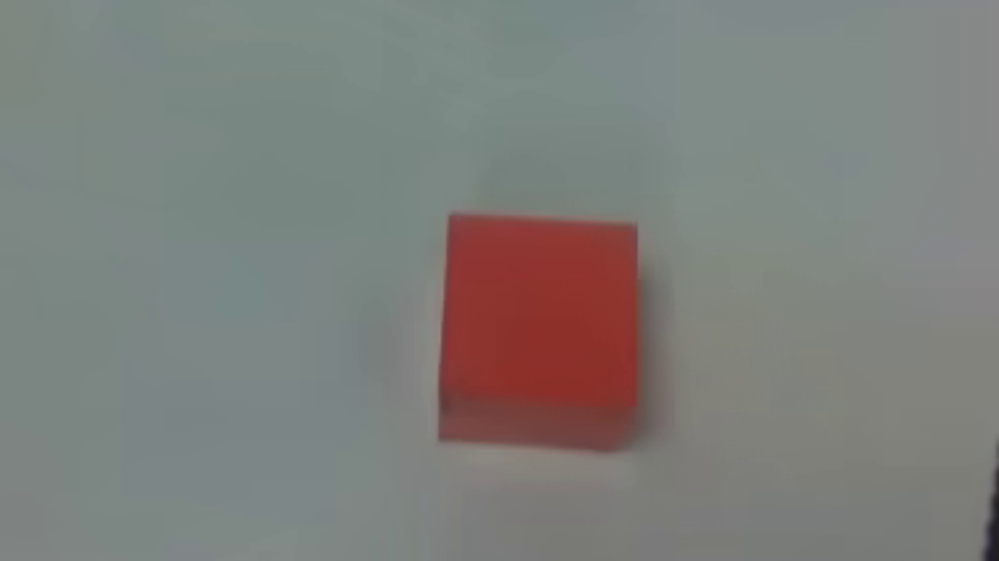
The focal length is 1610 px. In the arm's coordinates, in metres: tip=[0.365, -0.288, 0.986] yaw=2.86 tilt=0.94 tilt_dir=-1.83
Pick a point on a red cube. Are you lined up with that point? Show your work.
Red cube: pixel (540, 328)
Spot straight below the gripper: below the image
Error right in the image ≈ 0.040 m
Error up in the image ≈ 0.092 m
Image right, in the arm's axes = (cos(yaw), sin(yaw)) = (cos(2.86), sin(2.86)) = (-0.961, 0.278)
Image up, in the arm's axes = (-sin(yaw), cos(yaw)) = (-0.278, -0.961)
Move = error right × image right + error up × image up = 0.040 × (-0.961, 0.278) + 0.092 × (-0.278, -0.961) = (-0.064, -0.077) m
Target = tip + move = (0.365, -0.288) + (-0.064, -0.077) = (0.301, -0.365) m
Distance to move = √((-0.064)² + (-0.077)²) = 0.100 m
Lined up (within 0.02 m)? 0.100 ≥ 0.02, so no
